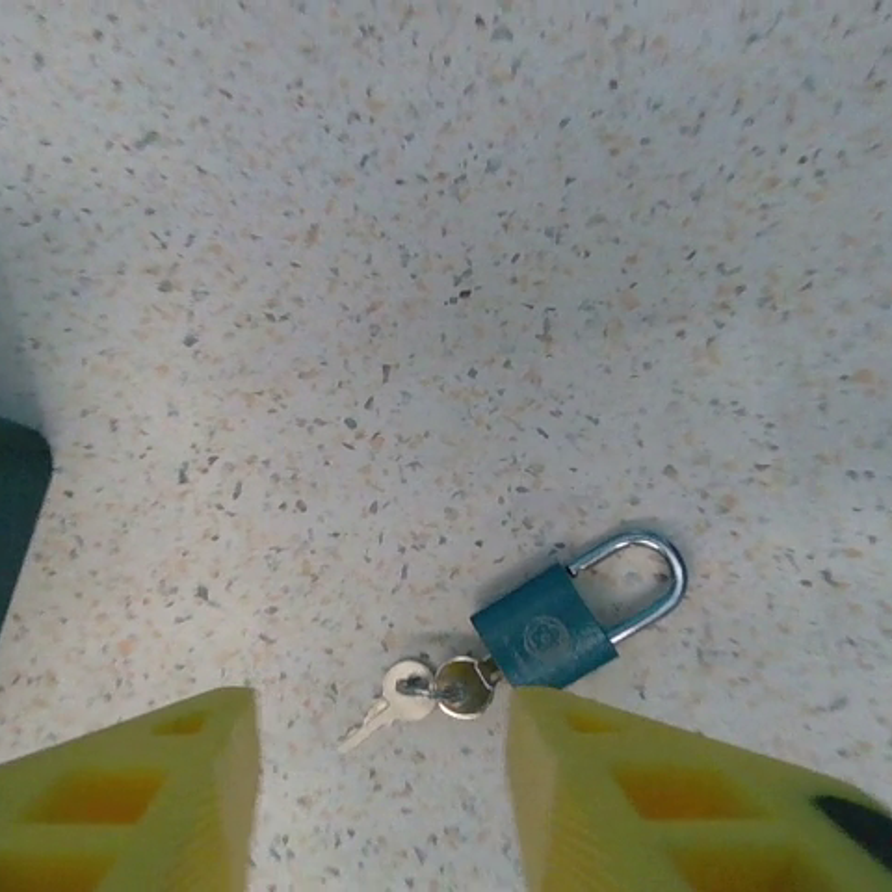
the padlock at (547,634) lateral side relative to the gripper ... right
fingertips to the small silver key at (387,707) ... 8.9 centimetres
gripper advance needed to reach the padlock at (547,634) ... 6.0 centimetres
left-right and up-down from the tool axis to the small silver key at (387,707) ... right 0.2 centimetres and down 6.2 centimetres
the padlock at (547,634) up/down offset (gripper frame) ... down 3.6 centimetres
